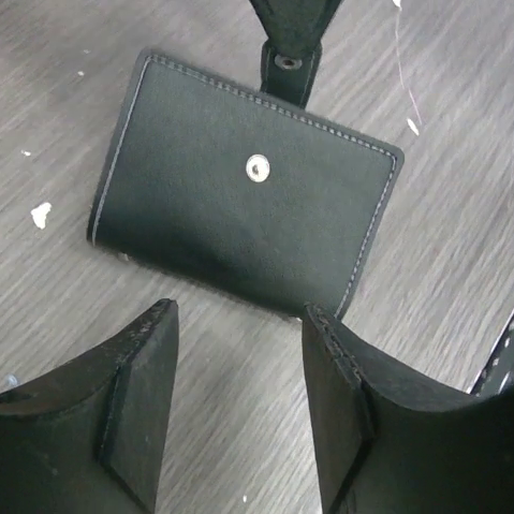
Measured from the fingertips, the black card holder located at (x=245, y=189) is 0.05 m away.
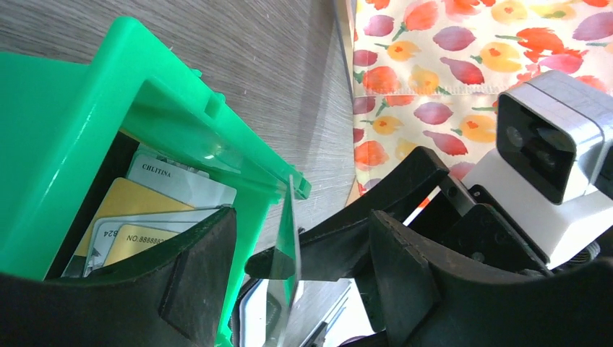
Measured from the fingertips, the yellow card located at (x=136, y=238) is 0.08 m away.
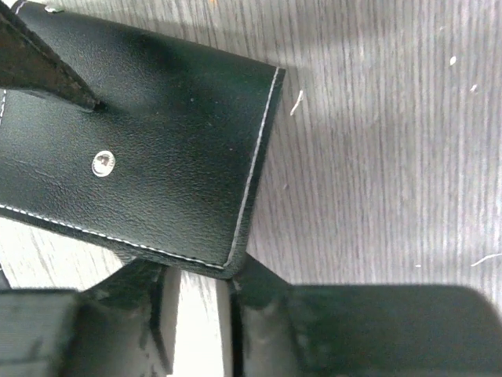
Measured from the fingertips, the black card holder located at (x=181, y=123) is 0.06 m away.
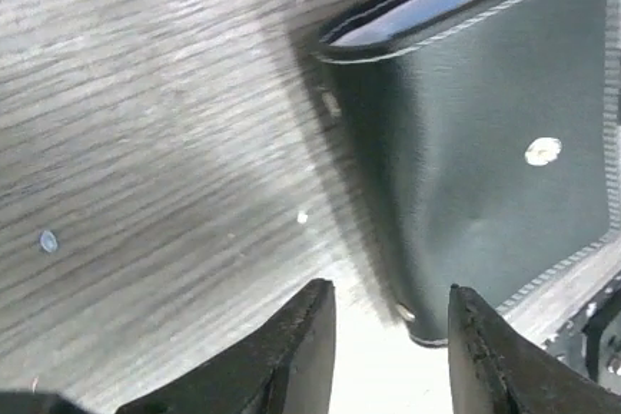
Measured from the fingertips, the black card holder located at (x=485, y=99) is 0.05 m away.
